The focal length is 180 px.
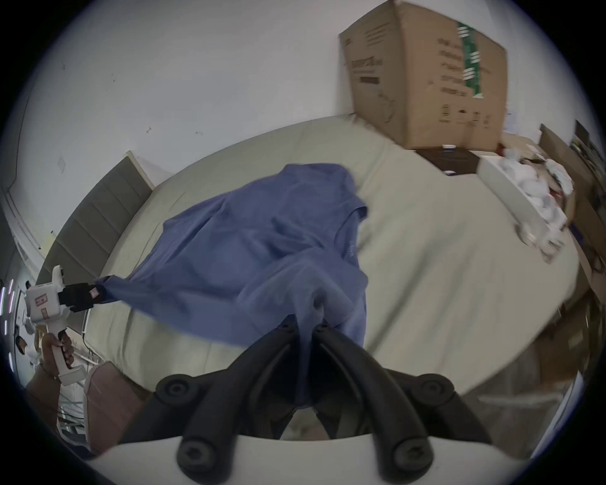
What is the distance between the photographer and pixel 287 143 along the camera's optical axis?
0.669m

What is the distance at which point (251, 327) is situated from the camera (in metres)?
0.211

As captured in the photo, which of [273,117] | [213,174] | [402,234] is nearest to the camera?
[402,234]

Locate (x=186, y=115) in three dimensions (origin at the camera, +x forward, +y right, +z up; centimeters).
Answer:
(74.4, -70.0, 76.4)

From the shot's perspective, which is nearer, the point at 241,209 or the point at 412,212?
the point at 412,212

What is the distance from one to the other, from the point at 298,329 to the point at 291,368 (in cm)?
2.2

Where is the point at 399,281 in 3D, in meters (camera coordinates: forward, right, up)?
(0.230, 0.139, -0.055)

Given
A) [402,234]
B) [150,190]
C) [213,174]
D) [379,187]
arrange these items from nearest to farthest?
[402,234], [379,187], [213,174], [150,190]

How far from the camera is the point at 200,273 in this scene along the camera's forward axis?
1.001ft

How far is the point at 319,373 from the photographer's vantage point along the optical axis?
2.92 inches

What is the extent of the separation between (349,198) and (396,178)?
159 mm

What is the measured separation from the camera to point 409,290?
218mm

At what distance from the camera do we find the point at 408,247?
0.258 meters

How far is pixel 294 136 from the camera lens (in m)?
0.710

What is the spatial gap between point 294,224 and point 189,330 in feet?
0.855

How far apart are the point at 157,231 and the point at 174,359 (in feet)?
1.617

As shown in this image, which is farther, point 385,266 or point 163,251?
point 163,251

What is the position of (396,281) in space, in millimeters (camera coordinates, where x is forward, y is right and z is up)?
(231, 134, -56)

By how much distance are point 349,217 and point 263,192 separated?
0.692 feet

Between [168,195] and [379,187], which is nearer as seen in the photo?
[379,187]

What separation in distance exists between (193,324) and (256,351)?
0.825 feet

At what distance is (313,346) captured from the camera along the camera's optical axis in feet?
0.265

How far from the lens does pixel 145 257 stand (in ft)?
1.417
